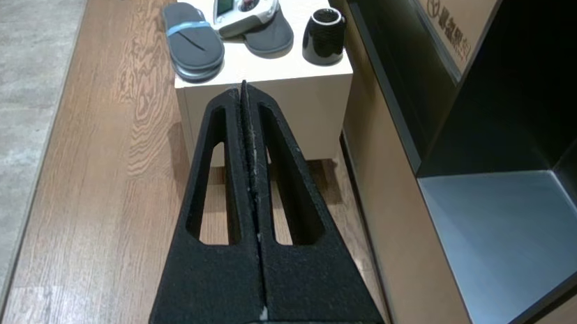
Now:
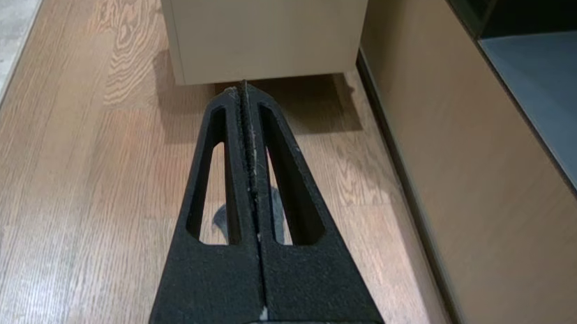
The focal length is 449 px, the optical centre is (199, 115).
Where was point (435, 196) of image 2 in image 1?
[393, 274]
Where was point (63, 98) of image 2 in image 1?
[93, 168]
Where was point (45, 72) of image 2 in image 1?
[76, 142]
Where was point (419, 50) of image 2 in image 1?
[383, 159]
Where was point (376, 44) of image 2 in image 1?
[354, 135]
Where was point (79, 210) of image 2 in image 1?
[113, 273]
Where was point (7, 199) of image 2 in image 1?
[52, 261]
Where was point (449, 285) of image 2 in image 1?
out of view
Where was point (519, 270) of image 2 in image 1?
out of view
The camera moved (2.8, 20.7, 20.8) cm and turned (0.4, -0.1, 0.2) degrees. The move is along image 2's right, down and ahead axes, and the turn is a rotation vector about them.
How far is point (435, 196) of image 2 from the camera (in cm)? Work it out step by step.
Same point in image 1: (393, 274)
Lens distortion: small
Corrected for the turn = (393, 274) rotated by (-0.4, 0.1, -0.2) degrees = (395, 277)
Shift in y = 277 - 196 = 81 px
Pixels from centre = 277 - 115 = 162 px
Depth = (focal length * move down - pixels from centre * move ahead) / shift = (449 * 20.7 - 162 * 20.8) / 81 = (9294.3 - 3369.6) / 81 = 5924.7 / 81 = 73.1 cm
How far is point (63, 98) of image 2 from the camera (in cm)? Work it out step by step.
Same point in image 1: (93, 168)
Lens distortion: small
Corrected for the turn = (93, 168) rotated by (-0.4, 0.1, -0.2) degrees = (94, 172)
Shift in y = 172 - 98 = 74 px
Pixels from centre = 172 - 115 = 57 px
Depth = (focal length * move down - pixels from centre * move ahead) / shift = (449 * 20.7 - 57 * 20.8) / 74 = (9294.3 - 1185.6) / 74 = 8108.7 / 74 = 109.6 cm
